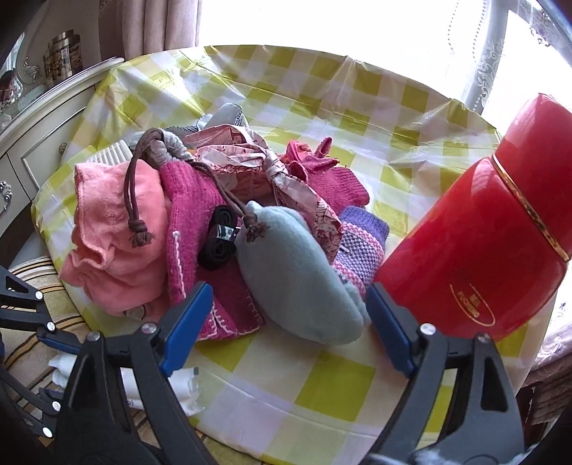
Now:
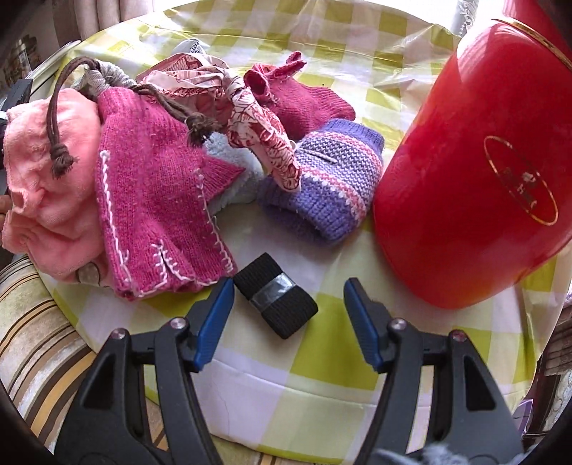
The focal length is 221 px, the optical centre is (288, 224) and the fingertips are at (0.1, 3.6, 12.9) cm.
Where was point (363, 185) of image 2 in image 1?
[366, 273]
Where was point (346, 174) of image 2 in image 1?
[355, 263]
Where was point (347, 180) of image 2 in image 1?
[355, 269]
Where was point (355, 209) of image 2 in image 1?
[358, 293]
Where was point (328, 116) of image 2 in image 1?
[346, 200]
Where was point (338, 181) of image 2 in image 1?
[348, 271]
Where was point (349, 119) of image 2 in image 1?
[363, 206]
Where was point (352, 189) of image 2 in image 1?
[357, 277]
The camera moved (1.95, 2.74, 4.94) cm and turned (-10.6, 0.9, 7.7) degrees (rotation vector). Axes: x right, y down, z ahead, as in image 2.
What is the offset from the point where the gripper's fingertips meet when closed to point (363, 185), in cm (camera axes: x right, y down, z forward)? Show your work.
In image 1: (366, 273)
Lens distortion: too large to triangulate
Estimated depth ≈ 15.2 cm
Right of the camera ≈ 5.5 cm
Down from the camera ≈ -2.9 cm
Offset = (right, down, depth) − fingertips = (5.5, -2.9, 15.2) − (0.1, 3.6, 12.9) = (5.4, -6.5, 2.3) cm
Between the fingers? no
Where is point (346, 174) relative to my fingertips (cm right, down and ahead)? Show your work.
In image 1: (355, 263)
Lens distortion: too large to triangulate
Estimated depth ≈ 15.3 cm
Right of the camera ≈ 4.2 cm
Down from the camera ≈ -3.6 cm
Offset = (right, down, depth) − fingertips = (4.2, -3.6, 15.3) − (0.1, 3.6, 12.9) = (4.1, -7.2, 2.4) cm
Between the fingers? no
